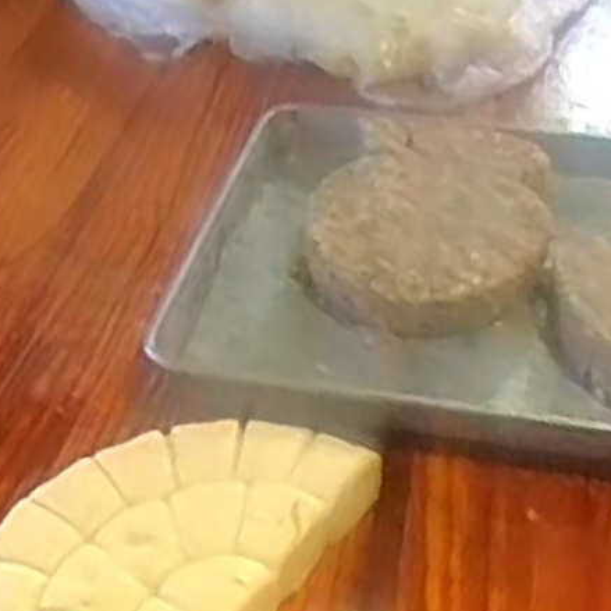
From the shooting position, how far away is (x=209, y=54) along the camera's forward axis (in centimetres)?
125.9

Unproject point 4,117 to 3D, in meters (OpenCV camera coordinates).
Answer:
(-0.310, -0.195, 1.156)

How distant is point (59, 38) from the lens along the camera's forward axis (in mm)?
1319

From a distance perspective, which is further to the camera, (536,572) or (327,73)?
(327,73)

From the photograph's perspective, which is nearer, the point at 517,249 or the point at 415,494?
the point at 415,494

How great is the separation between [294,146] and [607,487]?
0.498 m

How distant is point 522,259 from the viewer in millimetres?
875

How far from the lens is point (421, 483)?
755 millimetres

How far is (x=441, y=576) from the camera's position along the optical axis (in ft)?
2.267

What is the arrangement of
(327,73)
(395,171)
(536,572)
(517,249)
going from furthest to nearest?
(327,73) > (395,171) > (517,249) > (536,572)

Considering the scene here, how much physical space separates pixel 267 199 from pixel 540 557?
46.1 centimetres

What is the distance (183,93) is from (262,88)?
0.292 ft

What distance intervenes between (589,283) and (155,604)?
40.4cm

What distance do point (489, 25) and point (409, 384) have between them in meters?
0.567

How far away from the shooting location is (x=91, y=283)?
3.128 feet

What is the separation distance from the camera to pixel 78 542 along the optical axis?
0.669 meters

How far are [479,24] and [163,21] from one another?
0.362 m

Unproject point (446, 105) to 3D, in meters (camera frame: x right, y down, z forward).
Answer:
(0.149, -0.211, 1.145)

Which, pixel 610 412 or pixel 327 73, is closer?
pixel 610 412

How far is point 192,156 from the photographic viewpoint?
112.1 cm

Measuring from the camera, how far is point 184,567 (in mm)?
651

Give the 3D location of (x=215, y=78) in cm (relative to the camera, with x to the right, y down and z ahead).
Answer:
(-10.1, -25.5, 123.7)

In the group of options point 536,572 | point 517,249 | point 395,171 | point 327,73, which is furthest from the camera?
point 327,73
